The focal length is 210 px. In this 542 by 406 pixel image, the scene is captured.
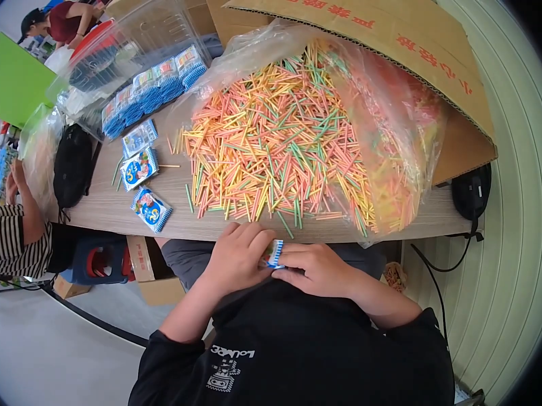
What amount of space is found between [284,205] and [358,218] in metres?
0.153

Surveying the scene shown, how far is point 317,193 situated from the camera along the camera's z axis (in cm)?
39.7

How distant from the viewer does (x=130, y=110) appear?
40.7 centimetres

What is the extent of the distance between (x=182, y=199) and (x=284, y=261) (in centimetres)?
26.4

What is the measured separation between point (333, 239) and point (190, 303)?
294 millimetres

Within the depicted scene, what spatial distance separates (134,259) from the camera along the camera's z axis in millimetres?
777

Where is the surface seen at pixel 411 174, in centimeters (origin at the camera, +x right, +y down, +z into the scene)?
(28.3, -5.5, 34.5)

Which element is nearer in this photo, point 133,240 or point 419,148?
point 419,148

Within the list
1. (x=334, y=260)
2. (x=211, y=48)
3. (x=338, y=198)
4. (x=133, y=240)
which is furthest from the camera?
(x=133, y=240)

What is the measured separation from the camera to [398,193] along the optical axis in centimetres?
37.0

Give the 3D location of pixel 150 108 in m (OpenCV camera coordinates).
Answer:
(-0.304, -0.245, 0.429)

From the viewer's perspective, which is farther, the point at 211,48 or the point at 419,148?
the point at 211,48

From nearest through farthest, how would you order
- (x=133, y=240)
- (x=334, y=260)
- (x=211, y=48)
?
(x=334, y=260), (x=211, y=48), (x=133, y=240)

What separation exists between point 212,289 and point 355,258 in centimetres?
30.2

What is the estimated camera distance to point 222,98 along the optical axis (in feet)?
1.364

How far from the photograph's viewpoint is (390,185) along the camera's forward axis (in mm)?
374

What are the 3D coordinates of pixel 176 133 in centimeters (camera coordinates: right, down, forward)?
(-22.1, -16.6, 43.9)

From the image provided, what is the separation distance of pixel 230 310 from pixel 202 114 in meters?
0.448

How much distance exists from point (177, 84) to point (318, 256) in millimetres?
482

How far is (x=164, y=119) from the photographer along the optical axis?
0.445 metres

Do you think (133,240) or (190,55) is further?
(133,240)

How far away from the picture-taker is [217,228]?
16.39 inches

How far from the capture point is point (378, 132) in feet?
1.205
